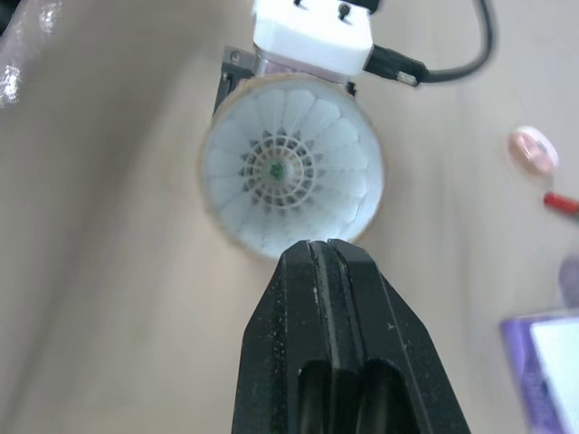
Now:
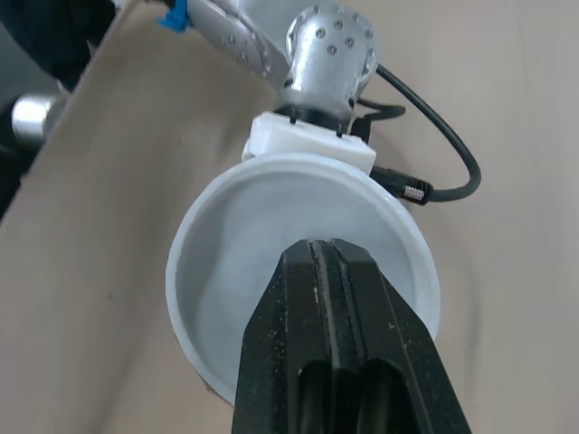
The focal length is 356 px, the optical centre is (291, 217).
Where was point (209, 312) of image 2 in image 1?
[216, 197]
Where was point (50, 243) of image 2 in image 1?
[54, 228]
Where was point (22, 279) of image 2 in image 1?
[34, 260]
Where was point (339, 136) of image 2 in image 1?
moved
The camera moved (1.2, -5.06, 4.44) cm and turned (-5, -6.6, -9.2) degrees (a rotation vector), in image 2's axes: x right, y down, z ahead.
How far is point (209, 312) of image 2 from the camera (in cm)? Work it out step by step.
In image 1: (216, 197)
Lens distortion: small
Without the rotation = (216, 197) rotated by (5, 6.6, 9.2) degrees = (264, 158)
Parallax in y = 158 - 312 = -154 px
Pixels from centre = 158 - 217 = -59 px
Depth = (focal length × move down - pixels from centre × move ahead) / parallax = (356 × (-5.06) - (-59) × 4.44) / (-154) = (-1801.36 - (-261.96)) / (-154) = -1539.4 / (-154) = 10.0 cm
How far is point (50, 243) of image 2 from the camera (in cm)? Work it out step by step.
In image 1: (54, 228)
Lens distortion: small
Without the rotation = (54, 228) rotated by (5, 6.6, 9.2) degrees = (112, 165)
Parallax in y = 165 - 243 = -78 px
Pixels from centre = 165 - 217 = -52 px
Depth = (focal length × move down - pixels from centre × move ahead) / parallax = (356 × (-5.06) - (-52) × 4.44) / (-78) = (-1801.36 - (-230.88)) / (-78) = -1570.48 / (-78) = 20.1 cm
